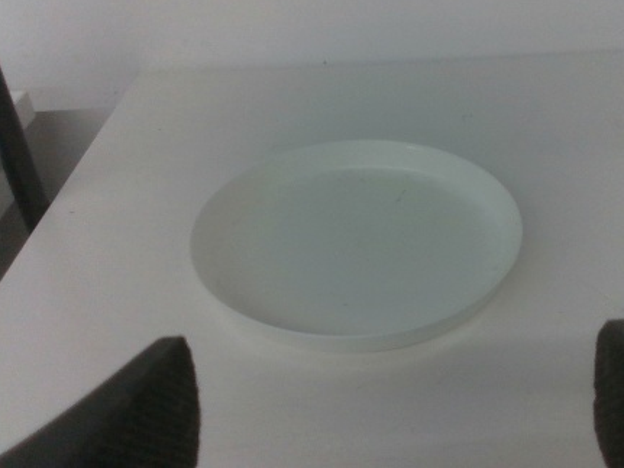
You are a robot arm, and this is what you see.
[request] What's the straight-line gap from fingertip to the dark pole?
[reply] 14.5 in
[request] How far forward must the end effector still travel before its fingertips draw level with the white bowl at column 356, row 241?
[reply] 10.1 in
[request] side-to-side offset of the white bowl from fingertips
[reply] left 0.7 in
